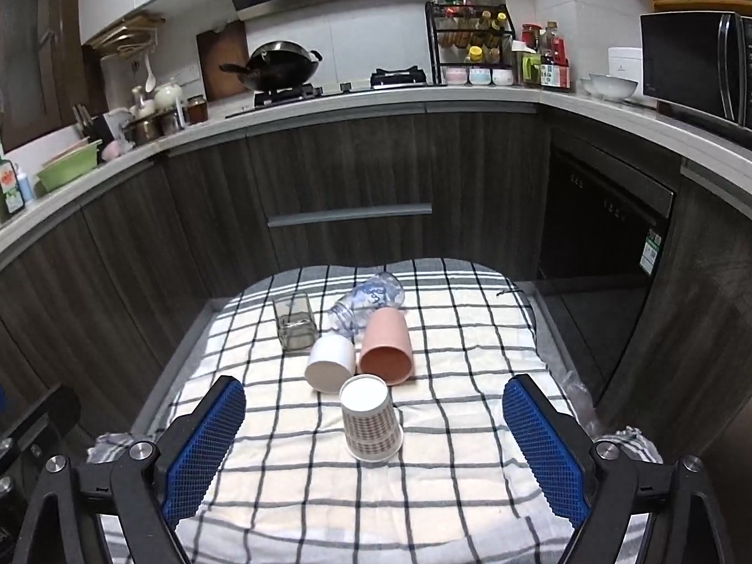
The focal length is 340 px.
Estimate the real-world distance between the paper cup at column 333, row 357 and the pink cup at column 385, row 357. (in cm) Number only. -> 7
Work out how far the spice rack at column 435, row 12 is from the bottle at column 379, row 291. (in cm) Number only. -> 125
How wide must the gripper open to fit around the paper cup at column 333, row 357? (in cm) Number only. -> 6
